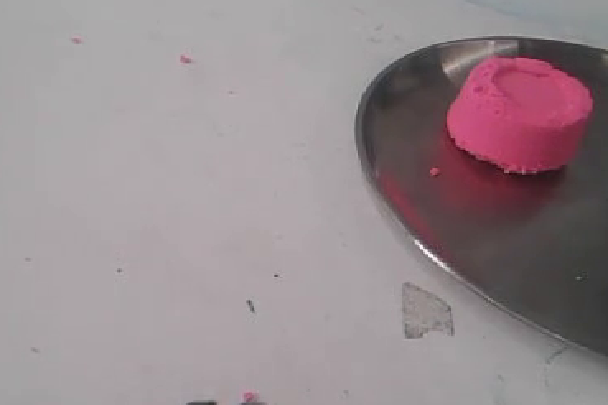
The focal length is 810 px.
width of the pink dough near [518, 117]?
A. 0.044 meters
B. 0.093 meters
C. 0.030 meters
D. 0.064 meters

D

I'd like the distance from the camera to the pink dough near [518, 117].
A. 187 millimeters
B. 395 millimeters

B

